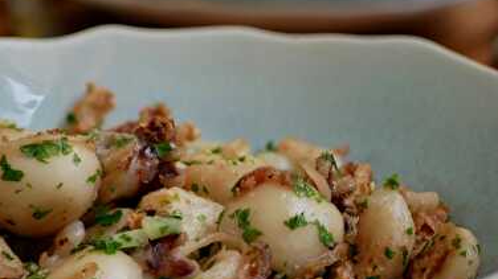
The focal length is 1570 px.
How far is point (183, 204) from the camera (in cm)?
43.9
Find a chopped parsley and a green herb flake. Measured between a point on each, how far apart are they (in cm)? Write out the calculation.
Chopped parsley: pixel (317, 224), depth ≈ 43.2 cm
Green herb flake: pixel (47, 150), depth ≈ 44.0 cm
Gap in the image plane ≈ 7.8 cm
Depth gap = 44.0 - 43.2 = 0.8 cm
Straight-line distance = √(gap in the image plane² + depth gap²) = √(7.8² + 0.8²) = 7.8 cm
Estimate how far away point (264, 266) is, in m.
0.417
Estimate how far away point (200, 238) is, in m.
0.433
